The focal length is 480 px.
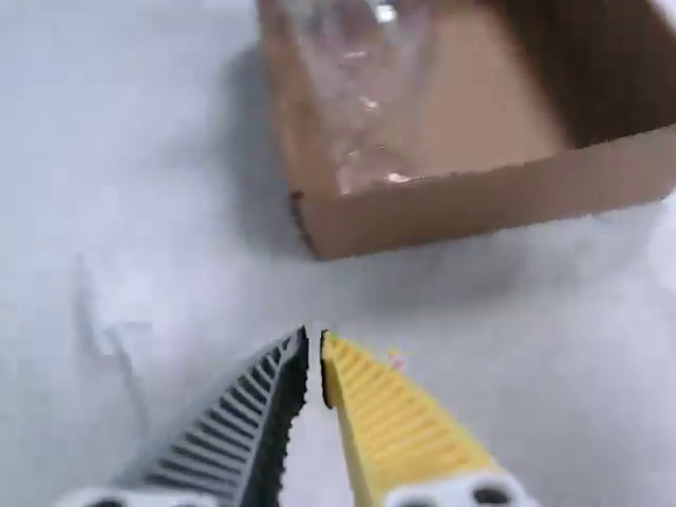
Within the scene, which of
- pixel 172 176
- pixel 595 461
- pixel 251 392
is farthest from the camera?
pixel 172 176

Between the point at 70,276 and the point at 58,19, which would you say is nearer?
the point at 70,276

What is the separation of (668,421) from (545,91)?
0.512 feet

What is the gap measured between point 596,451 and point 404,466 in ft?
0.36

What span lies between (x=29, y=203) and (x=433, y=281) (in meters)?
0.19

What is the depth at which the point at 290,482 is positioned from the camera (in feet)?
0.54

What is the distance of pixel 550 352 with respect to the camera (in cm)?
17.3

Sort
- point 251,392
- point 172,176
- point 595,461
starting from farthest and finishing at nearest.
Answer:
point 172,176
point 595,461
point 251,392

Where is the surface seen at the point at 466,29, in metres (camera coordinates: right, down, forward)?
(0.068, -0.121, 0.256)

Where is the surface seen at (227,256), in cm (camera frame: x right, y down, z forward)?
(-4.8, 0.0, 20.3)

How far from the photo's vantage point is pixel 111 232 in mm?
212

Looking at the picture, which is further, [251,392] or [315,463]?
[315,463]

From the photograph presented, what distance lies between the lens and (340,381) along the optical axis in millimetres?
106

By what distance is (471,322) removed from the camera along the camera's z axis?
0.593 feet

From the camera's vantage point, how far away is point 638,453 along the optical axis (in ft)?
0.52

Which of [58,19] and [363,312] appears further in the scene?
[58,19]

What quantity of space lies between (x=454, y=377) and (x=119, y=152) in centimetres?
18.5

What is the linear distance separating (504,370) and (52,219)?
0.20 metres

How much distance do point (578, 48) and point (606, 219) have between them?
0.318 ft

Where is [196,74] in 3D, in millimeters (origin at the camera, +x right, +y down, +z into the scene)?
(-74, -95, 250)

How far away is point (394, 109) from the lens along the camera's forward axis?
0.24m

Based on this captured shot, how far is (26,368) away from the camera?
0.19 metres

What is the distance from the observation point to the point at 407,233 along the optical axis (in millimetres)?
194
